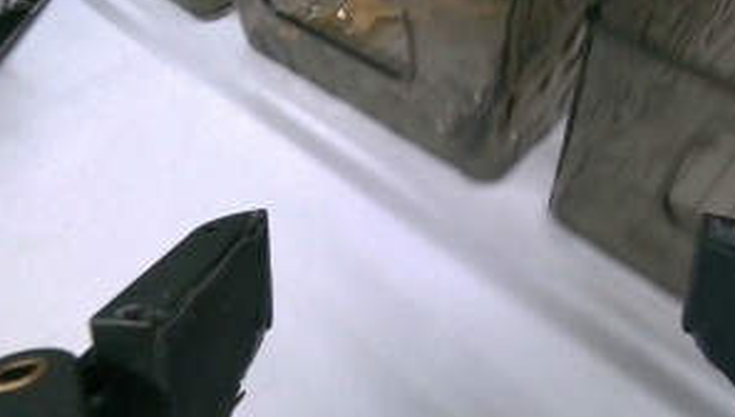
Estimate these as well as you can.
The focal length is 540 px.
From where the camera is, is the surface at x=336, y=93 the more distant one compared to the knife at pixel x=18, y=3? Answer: no
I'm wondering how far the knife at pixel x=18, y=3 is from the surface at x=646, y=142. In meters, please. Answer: 0.331 meters
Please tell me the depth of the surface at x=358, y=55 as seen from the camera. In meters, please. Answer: 0.199 meters
